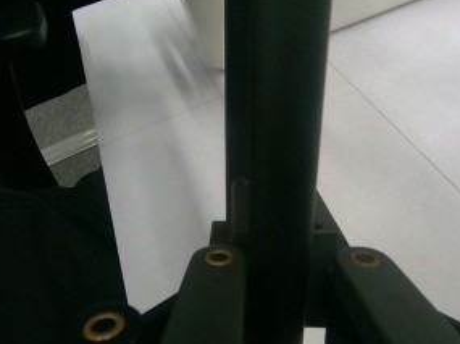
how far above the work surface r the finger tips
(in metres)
0.093
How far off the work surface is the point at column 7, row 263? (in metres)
0.019
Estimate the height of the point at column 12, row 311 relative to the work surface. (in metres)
0.018
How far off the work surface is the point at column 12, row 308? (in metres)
0.018
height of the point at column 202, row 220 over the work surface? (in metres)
0.000
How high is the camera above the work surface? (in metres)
0.189
